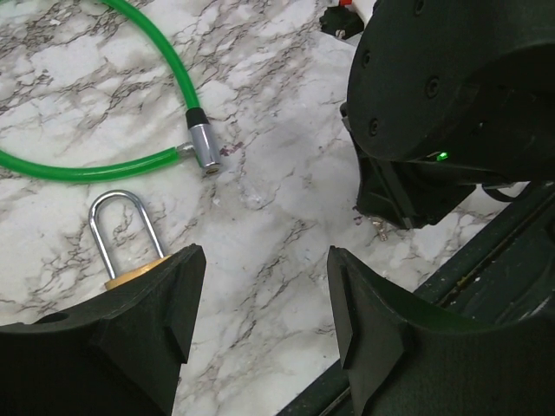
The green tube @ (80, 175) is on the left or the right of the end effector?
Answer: Left.
